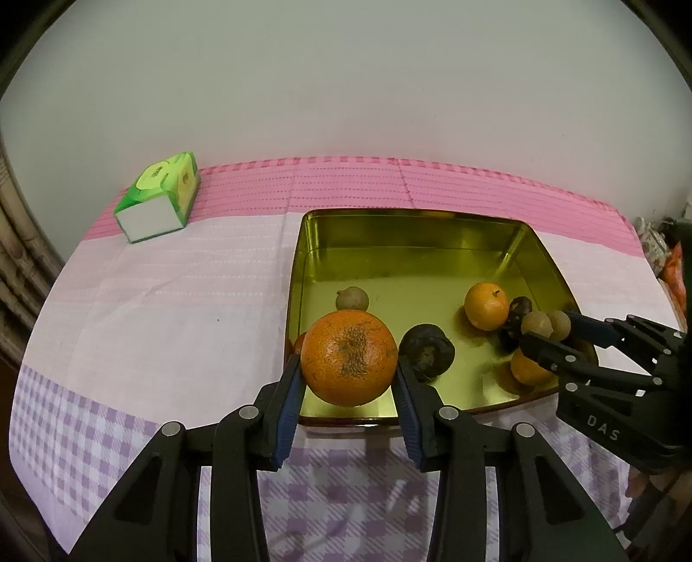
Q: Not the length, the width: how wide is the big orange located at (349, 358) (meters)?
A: About 0.040m.
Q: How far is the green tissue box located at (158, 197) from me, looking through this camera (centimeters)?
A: About 24.5cm.
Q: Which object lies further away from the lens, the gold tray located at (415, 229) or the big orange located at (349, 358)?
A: The gold tray.
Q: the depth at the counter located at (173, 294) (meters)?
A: About 0.227m.
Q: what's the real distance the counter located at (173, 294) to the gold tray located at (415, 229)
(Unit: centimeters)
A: About 25.1cm.
